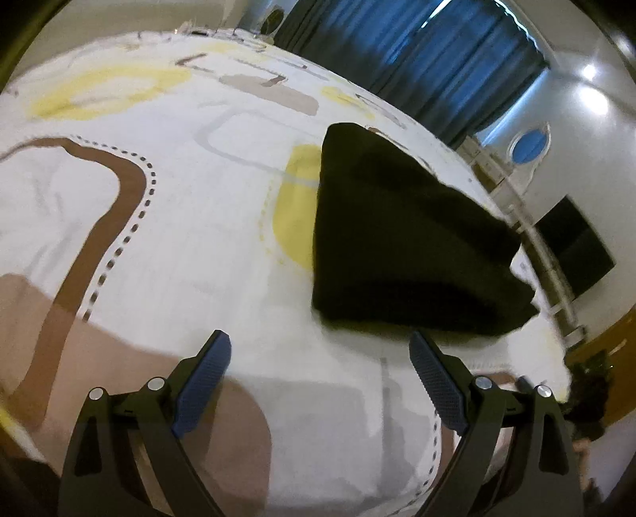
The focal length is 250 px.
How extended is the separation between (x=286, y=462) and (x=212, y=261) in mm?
112

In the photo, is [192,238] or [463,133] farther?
[463,133]

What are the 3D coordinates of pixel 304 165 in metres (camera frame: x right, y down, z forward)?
(-0.015, -0.102, 0.232)

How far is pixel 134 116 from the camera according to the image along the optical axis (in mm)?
147

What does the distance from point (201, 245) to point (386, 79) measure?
3.01m

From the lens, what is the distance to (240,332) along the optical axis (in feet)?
0.38

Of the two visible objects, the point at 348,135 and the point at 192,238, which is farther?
the point at 348,135

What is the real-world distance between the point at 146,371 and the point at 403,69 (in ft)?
10.32

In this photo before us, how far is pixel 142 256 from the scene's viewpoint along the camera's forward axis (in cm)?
10.6

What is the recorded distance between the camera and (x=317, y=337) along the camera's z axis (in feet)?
0.45

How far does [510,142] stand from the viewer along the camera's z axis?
6.772ft

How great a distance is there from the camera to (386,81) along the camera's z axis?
212.4 cm

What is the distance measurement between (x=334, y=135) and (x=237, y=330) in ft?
0.74

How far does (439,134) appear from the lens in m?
2.54

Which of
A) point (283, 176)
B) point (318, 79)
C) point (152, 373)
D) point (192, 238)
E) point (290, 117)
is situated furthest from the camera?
point (318, 79)

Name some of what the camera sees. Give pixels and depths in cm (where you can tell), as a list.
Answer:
- patterned white bedspread [191,247]: 12.6 cm
- dark screen [576,255]
- black pants [402,235]

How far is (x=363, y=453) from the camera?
104 millimetres

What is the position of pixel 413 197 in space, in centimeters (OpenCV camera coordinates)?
(8.9, -6.6, 21.5)
